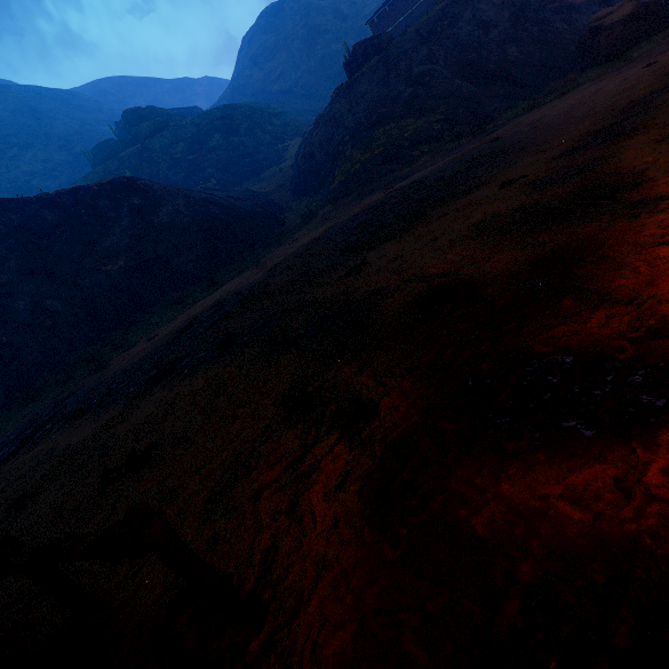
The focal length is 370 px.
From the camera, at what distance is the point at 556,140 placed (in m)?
8.80

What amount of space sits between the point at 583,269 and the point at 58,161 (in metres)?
93.4

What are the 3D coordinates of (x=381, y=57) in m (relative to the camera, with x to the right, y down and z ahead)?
(3.72, -21.82, 28.71)

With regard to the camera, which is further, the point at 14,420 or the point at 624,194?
the point at 14,420

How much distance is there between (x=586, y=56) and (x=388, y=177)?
10699mm

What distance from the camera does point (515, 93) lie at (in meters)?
22.1

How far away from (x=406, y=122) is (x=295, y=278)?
18.9 m

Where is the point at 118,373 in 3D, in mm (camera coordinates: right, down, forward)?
(-7068, 1274, 12096)

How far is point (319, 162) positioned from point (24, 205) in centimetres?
2231

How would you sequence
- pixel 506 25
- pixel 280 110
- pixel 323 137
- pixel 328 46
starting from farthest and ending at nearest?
1. pixel 328 46
2. pixel 280 110
3. pixel 323 137
4. pixel 506 25

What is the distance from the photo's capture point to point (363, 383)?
12.5 ft

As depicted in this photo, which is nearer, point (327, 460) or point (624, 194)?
point (327, 460)

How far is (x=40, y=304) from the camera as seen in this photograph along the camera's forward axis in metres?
21.4

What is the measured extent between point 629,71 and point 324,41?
244 feet

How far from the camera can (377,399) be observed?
3411 mm

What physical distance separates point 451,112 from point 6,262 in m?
29.1

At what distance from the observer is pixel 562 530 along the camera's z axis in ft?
5.75

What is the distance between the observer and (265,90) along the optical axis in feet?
241

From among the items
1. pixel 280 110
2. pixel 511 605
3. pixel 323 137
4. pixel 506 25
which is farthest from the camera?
pixel 280 110

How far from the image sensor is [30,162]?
70.3m

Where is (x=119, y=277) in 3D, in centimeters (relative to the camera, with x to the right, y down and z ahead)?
(-1336, -356, 2295)

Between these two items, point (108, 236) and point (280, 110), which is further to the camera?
point (280, 110)

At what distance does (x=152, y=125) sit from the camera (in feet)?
190
